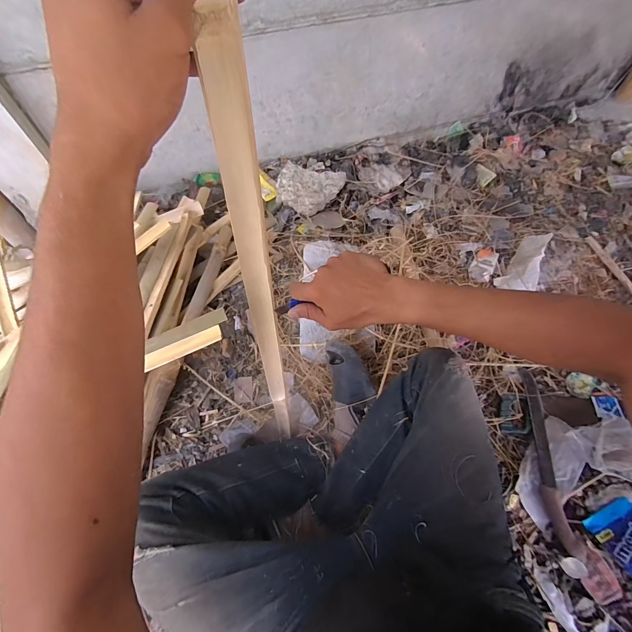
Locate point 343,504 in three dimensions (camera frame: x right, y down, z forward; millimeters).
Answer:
(54, 368, 648)

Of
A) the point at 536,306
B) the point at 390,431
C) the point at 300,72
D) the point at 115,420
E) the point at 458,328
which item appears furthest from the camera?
the point at 300,72

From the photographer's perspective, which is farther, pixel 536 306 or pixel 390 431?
pixel 390 431

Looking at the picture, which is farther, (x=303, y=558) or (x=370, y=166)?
(x=370, y=166)

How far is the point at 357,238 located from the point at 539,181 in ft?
2.541

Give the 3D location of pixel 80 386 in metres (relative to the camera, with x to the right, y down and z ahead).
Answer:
(-0.126, 0.038, 0.178)

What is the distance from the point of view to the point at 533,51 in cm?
116.9

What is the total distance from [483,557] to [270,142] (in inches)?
49.14

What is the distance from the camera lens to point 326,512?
648 mm

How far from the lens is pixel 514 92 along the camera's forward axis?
50.50 inches

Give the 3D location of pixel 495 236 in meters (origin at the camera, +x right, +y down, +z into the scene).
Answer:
(0.584, -0.257, 1.078)

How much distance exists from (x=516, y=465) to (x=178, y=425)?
80.2cm

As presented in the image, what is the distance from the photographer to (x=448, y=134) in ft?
4.439

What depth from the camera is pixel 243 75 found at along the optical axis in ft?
0.772

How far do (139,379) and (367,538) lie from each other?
0.464 metres

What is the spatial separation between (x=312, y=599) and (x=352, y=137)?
131.3cm

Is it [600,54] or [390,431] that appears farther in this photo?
[600,54]

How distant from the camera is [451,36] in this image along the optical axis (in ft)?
3.491

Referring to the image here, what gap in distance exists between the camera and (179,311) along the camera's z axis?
0.909m

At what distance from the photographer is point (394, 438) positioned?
25.97 inches

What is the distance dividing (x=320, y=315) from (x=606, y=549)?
0.794m

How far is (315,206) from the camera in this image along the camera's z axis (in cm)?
113.3

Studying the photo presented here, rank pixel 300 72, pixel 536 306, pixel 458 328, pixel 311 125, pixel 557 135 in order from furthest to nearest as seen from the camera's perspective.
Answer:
1. pixel 557 135
2. pixel 311 125
3. pixel 300 72
4. pixel 458 328
5. pixel 536 306
